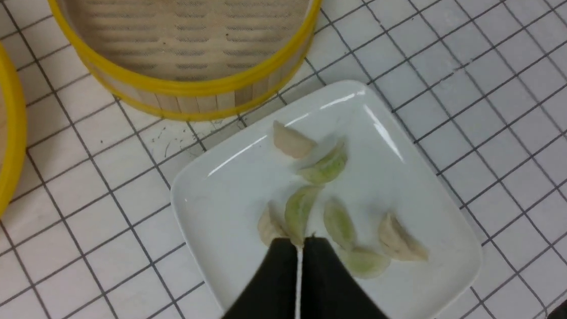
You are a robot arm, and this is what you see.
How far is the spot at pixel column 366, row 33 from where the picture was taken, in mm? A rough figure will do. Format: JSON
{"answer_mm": 504}

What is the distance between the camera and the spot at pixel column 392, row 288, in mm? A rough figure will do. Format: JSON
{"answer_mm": 425}

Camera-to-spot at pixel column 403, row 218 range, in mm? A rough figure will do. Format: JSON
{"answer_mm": 444}

